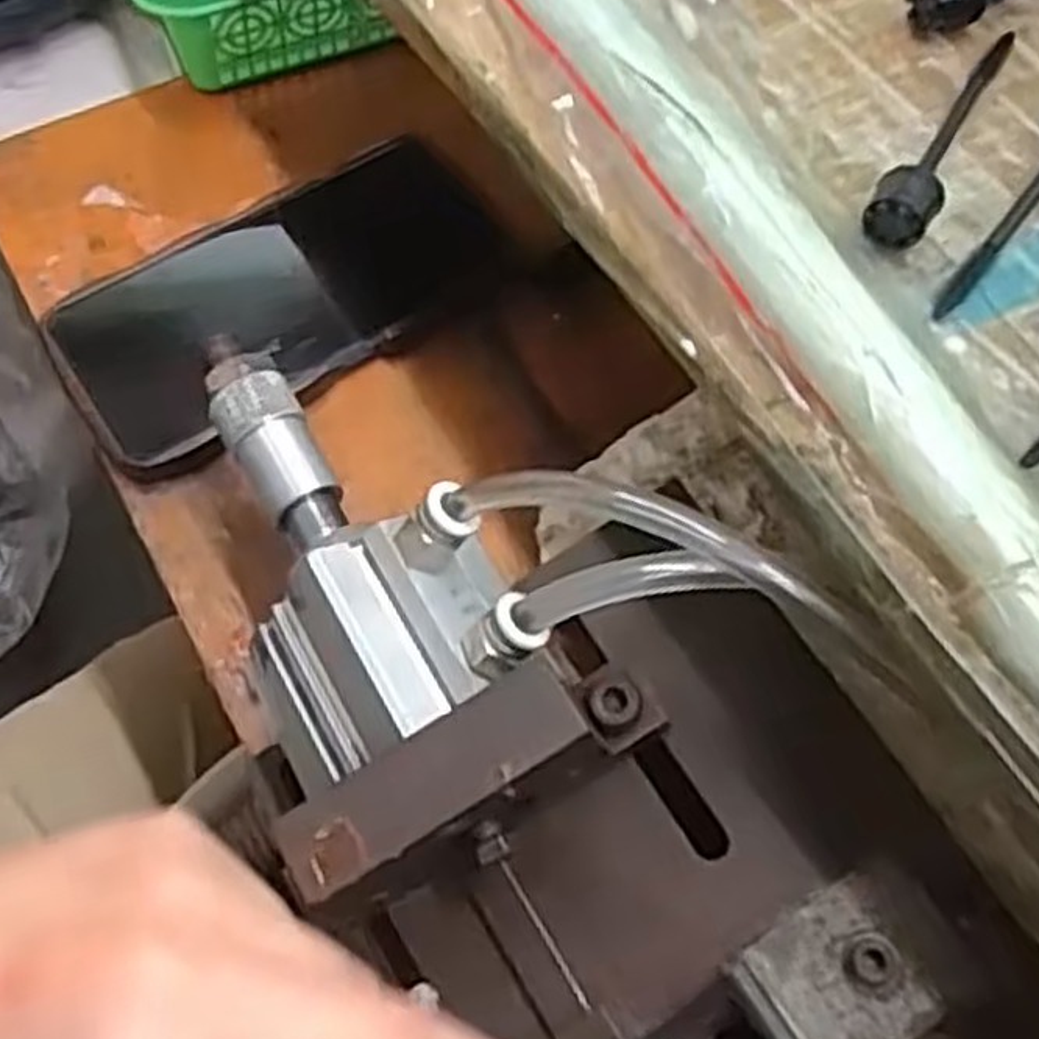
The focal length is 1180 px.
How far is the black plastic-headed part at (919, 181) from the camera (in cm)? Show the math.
Edge pixels: (1015, 36), (875, 247)
Actual size ≈ 6.3 cm
Size in pixels = √((1015 - 875)² + (247 - 36)²) = 253 px
Distance = focal length × actual size / size in pixels = 1180 × 6.3 / 253 = 29.4 cm
